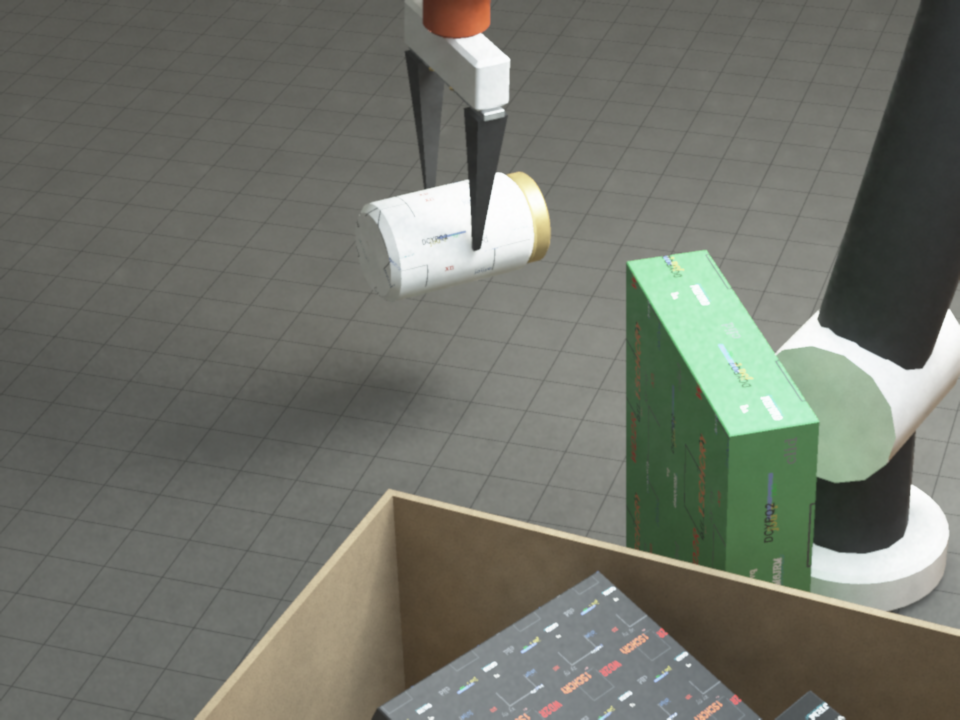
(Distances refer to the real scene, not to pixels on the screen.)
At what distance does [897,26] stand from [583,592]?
4.420 ft

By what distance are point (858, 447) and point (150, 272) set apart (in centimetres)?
78.1

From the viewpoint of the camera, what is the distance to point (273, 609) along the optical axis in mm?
1677

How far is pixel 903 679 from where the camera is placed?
51.70 inches

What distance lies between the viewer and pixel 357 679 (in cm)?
142.0

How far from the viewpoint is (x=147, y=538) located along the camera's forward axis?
1.756 metres

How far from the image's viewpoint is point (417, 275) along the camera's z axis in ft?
5.679

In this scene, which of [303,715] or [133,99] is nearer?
[303,715]

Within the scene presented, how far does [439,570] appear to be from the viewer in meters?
1.428

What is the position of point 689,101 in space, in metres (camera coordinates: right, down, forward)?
(0.215, -0.265, 2.367)

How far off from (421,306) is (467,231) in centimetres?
30.3

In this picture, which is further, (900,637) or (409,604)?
(409,604)

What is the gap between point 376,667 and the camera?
4.737ft

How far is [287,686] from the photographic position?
1330 millimetres

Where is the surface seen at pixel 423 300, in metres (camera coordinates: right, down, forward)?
(-0.050, -0.053, 2.044)

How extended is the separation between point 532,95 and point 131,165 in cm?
42.1

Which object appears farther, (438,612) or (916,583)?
(916,583)
